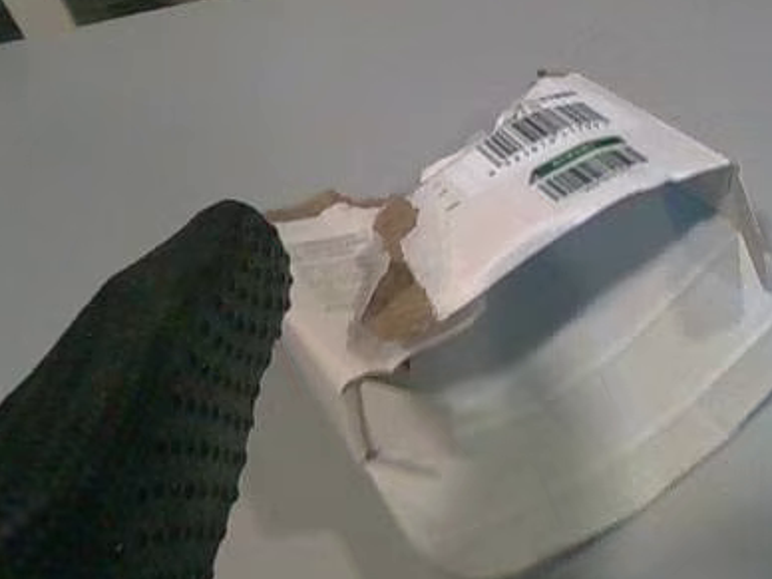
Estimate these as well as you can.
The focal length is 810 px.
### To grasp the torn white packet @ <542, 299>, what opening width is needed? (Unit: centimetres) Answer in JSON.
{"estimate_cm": 10.3}

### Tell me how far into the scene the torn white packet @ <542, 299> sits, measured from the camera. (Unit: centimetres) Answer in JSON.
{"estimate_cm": 17.4}

